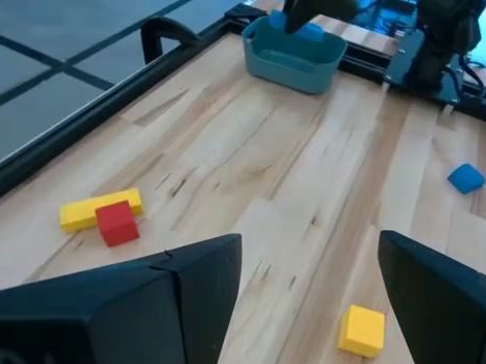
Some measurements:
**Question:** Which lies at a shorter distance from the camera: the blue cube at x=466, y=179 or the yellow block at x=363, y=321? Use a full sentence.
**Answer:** The nearer to the camera, of the blue cube at x=466, y=179 and the yellow block at x=363, y=321, is the yellow block.

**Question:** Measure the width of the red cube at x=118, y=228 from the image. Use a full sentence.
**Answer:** The red cube at x=118, y=228 is roughly 3.1 centimeters across.

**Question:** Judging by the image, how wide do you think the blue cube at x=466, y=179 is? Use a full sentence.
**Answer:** The blue cube at x=466, y=179 is roughly 3.5 centimeters across.

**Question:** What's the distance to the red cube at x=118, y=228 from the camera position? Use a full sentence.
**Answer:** The camera sees the red cube at x=118, y=228 at a depth of 31.1 centimeters.

